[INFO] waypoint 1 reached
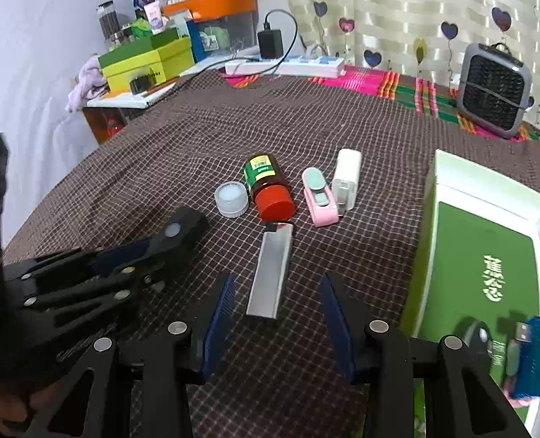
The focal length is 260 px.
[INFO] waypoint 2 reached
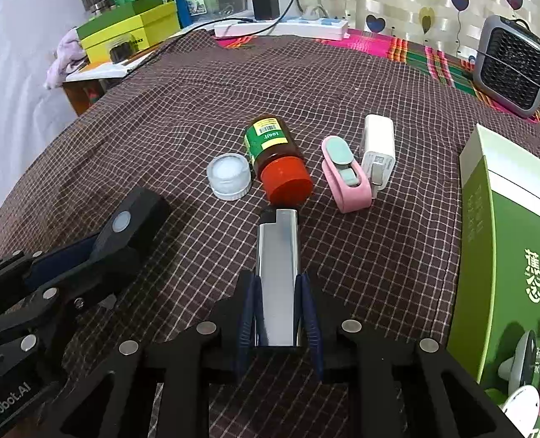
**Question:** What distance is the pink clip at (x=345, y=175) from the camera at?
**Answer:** 142 millimeters.

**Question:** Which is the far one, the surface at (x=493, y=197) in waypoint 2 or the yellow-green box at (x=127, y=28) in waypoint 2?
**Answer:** The yellow-green box at (x=127, y=28) in waypoint 2.

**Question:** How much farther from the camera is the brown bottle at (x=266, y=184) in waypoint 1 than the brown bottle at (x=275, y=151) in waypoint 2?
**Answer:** 51 millimeters.

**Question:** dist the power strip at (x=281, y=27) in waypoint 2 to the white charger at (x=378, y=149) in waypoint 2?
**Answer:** 374 millimeters.

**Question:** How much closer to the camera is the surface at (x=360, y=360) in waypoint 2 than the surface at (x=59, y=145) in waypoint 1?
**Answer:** 751 millimeters.

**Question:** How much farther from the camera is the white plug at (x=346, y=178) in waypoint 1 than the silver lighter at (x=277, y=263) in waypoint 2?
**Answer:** 60 millimeters.

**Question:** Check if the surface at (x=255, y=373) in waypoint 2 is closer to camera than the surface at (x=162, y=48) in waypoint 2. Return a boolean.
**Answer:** True

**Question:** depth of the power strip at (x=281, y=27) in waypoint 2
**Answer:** 360 millimeters.

